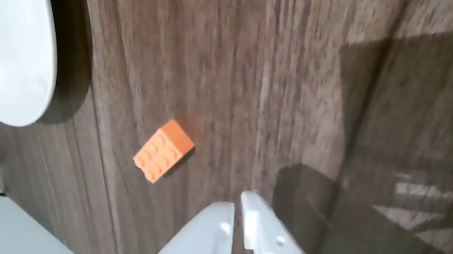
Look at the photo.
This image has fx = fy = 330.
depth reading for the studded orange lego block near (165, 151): 0.145m
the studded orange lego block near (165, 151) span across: 0.017m
